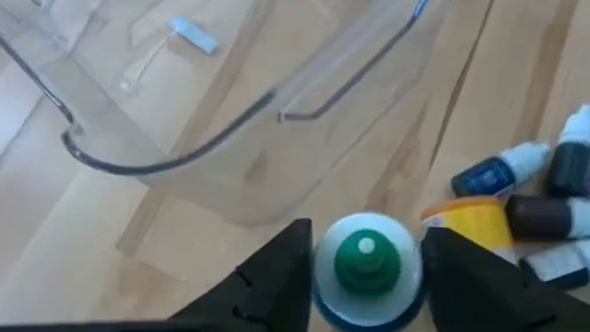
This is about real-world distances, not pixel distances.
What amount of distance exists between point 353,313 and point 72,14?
280mm

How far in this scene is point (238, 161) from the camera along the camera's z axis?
8.75 inches

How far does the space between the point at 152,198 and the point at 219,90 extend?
7.0 centimetres

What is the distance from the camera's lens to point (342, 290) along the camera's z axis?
0.306 feet

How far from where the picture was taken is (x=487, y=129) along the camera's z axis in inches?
8.02

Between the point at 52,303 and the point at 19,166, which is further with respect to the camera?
the point at 19,166

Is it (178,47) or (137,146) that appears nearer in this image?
(137,146)

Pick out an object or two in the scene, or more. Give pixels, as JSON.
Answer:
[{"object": "clear tub", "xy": [217, 55]}]

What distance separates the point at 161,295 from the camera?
20.3 centimetres

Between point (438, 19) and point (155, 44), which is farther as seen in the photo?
point (155, 44)

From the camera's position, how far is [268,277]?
2.85 inches

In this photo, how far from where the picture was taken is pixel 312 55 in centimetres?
23.9

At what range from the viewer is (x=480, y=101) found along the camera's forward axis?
0.689 feet

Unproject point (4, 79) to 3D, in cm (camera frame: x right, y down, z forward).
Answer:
(-17.8, -5.3, 27.1)

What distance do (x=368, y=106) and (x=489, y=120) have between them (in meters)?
0.063

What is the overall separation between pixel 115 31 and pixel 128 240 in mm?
137

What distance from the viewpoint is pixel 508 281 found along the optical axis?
69 mm

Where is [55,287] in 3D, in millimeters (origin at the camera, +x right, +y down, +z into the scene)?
(-118, 60, 214)
